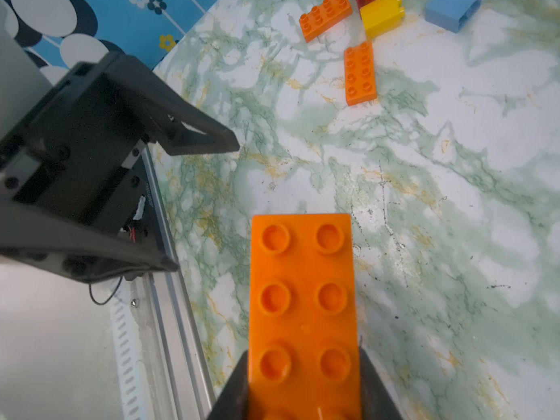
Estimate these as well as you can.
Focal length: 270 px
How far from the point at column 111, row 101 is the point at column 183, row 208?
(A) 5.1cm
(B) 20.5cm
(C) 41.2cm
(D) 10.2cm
B
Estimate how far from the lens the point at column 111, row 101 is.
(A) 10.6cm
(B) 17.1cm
B
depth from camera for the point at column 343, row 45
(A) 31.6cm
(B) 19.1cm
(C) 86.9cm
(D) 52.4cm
A
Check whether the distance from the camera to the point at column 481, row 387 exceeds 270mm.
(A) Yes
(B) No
B
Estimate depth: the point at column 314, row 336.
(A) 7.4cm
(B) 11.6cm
A
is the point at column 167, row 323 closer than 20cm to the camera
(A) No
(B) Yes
A
